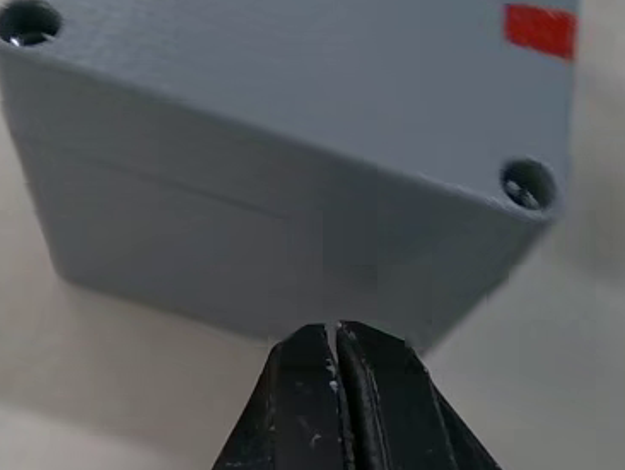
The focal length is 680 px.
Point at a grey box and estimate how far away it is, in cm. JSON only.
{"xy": [280, 122], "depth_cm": 7.8}
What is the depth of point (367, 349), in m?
0.08
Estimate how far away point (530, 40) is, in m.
0.09
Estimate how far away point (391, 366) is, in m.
0.08
